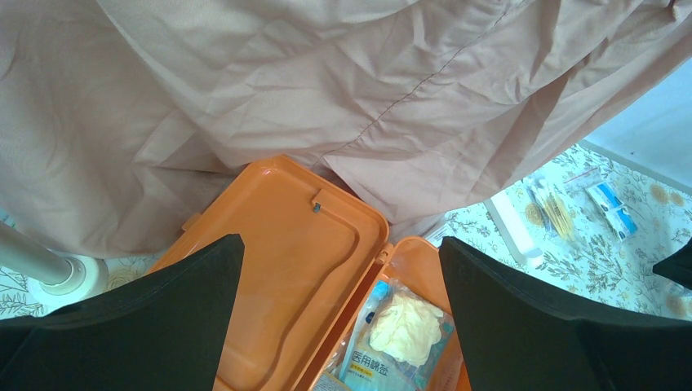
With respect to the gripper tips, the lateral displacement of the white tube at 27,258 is 242 millimetres left.
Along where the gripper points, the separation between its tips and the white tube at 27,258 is 53 millimetres.
